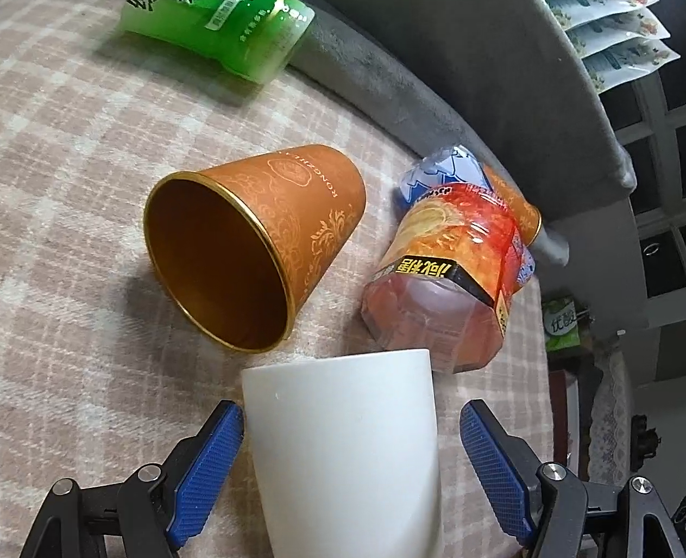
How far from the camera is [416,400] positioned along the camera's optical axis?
0.10 m

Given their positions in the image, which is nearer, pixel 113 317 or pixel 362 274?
pixel 113 317

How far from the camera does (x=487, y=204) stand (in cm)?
17.7

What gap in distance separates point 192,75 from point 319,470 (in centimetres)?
22.1

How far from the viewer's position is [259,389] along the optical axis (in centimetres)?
9.9

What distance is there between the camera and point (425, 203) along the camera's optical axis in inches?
7.54

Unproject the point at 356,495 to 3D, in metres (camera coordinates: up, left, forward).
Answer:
(-0.062, -0.003, 0.082)

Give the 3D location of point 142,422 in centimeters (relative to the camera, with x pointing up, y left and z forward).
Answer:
(-5.3, 7.9, 10.4)

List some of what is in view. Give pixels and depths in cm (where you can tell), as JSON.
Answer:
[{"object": "white cup", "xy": [345, 476], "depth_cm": 8.4}, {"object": "grey bolster", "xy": [386, 84], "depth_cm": 23.9}, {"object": "plaid blanket", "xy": [32, 225]}, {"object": "orange cup", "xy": [255, 247]}, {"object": "green bottle", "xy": [217, 19]}, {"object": "red-labelled clear jar", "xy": [449, 280]}]

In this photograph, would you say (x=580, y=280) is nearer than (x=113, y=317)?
No

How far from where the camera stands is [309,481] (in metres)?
0.09

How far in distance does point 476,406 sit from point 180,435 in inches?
4.44

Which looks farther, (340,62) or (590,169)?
(590,169)

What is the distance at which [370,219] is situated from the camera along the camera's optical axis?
0.749 ft

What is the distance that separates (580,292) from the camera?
60.3cm

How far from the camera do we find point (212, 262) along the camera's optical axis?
5.58 inches

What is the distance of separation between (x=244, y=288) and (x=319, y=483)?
3.60 inches

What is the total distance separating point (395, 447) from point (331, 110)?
0.784ft
